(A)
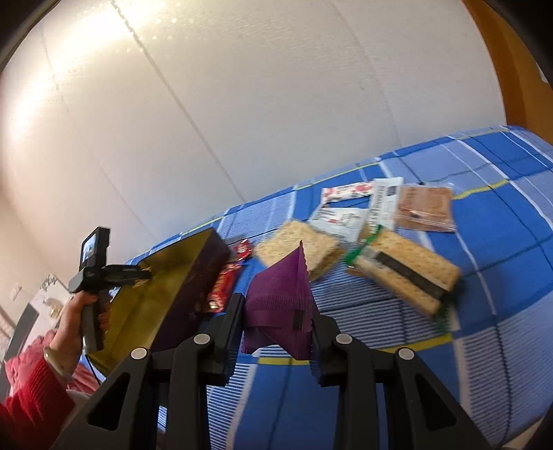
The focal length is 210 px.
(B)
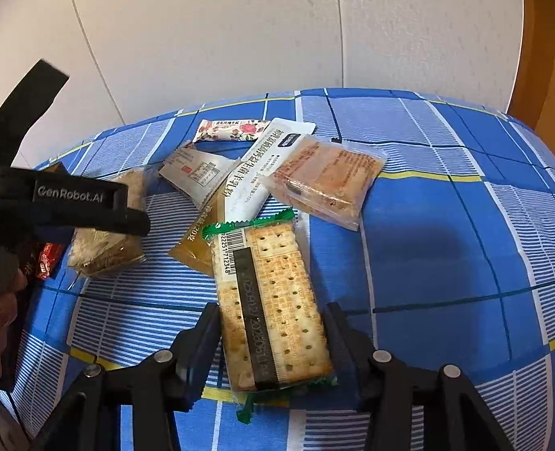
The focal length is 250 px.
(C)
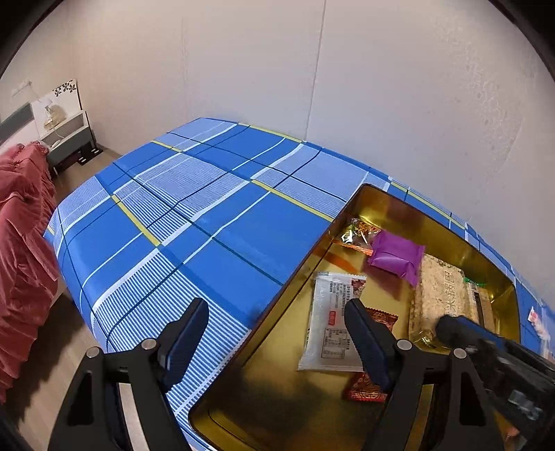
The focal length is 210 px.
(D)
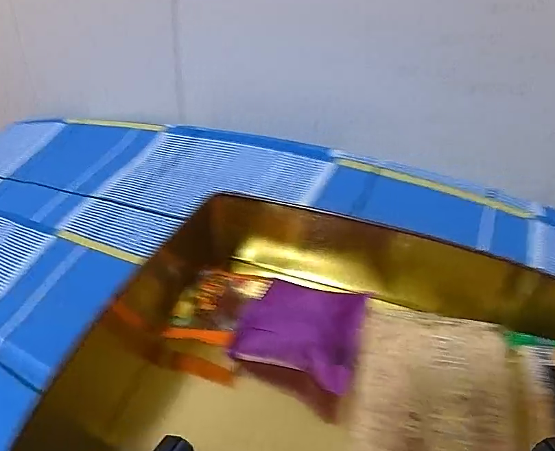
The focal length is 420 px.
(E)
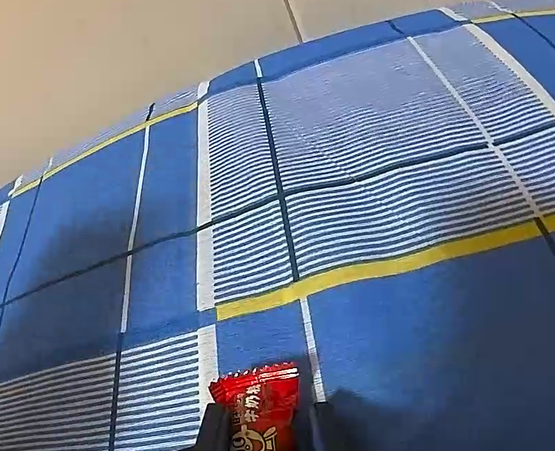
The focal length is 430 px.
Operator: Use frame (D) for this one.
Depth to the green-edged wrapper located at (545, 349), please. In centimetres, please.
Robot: The camera depth at the green-edged wrapper located at (545, 349) is 17.7cm.
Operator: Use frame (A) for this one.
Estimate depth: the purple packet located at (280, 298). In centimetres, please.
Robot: The purple packet located at (280, 298) has a depth from the camera of 10.1cm.
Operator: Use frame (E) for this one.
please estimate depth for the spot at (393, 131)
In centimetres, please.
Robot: The spot at (393, 131) appears at a camera distance of 18.5cm.
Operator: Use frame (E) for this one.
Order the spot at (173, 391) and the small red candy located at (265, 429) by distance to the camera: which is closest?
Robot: Comparing the spot at (173, 391) and the small red candy located at (265, 429), the smaller distance from the camera belongs to the small red candy located at (265, 429).
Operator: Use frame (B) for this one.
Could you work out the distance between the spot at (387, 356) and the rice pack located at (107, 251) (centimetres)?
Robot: The direct distance between the spot at (387, 356) and the rice pack located at (107, 251) works out to 17.6cm.
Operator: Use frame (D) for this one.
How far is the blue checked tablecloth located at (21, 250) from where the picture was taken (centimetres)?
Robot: The blue checked tablecloth located at (21, 250) sits 29.6cm from the camera.
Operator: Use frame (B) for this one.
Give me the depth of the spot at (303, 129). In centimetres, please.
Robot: Along the camera's viewing axis, the spot at (303, 129) is 22.3cm out.
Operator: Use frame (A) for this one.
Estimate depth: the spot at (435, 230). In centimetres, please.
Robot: In camera coordinates, the spot at (435, 230) has a depth of 16.1cm.
